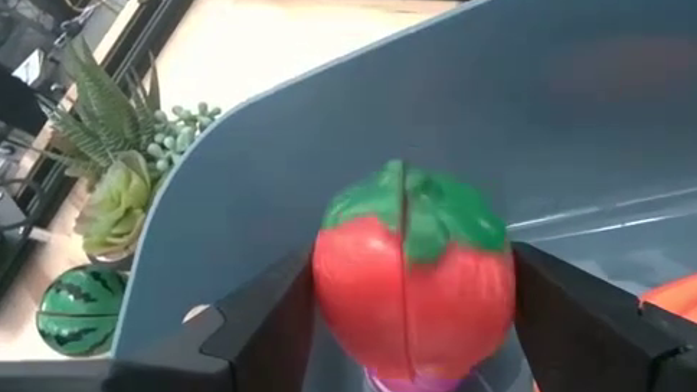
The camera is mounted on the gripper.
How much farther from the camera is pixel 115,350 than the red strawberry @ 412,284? Around 6.8 centimeters deeper.
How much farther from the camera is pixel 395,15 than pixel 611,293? Around 25.4 centimeters deeper.
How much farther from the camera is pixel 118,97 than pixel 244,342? Around 22.1 centimeters deeper.
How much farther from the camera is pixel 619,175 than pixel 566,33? Around 5.1 centimeters deeper.
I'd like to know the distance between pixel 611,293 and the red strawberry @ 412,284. It comes to 3.3 centimeters.
